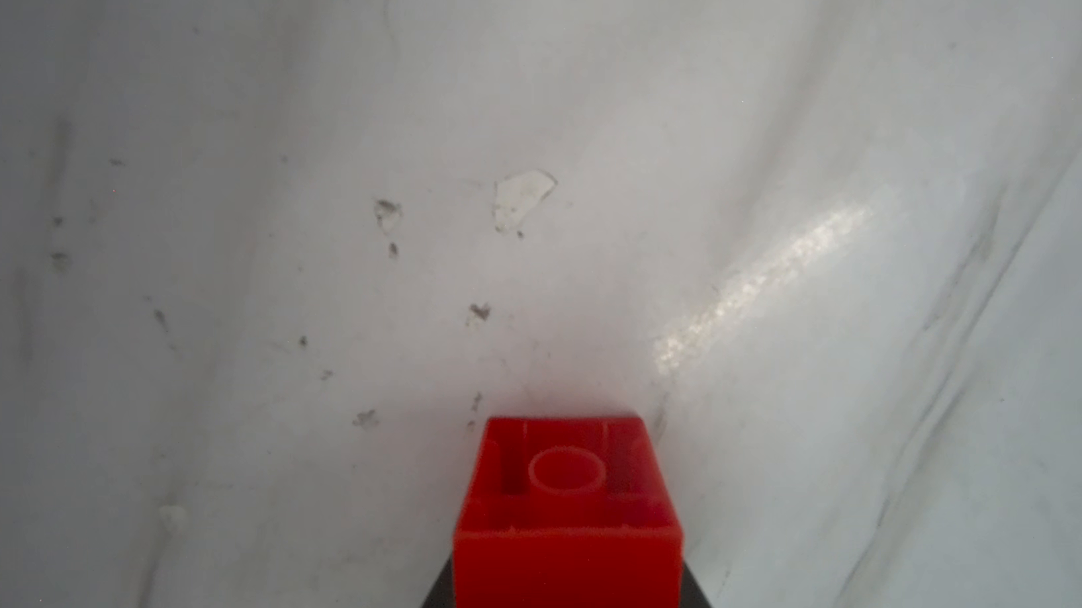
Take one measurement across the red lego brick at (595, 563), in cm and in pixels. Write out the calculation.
Real span ≈ 3.2 cm
Endpoints: (453, 563), (681, 563)
Span in the image = 681 - 453 = 228 px
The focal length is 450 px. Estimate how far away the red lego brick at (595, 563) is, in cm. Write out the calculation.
Distance = focal length × real span / span in the image = 450 × 3.2 / 228 = 6.3 cm
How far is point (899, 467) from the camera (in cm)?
9.8
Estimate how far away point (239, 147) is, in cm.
7.6
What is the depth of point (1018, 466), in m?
0.099
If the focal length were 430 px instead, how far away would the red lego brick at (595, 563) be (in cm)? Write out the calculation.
Distance = focal length × real span / span in the image = 430 × 3.2 / 228 = 6.0 cm
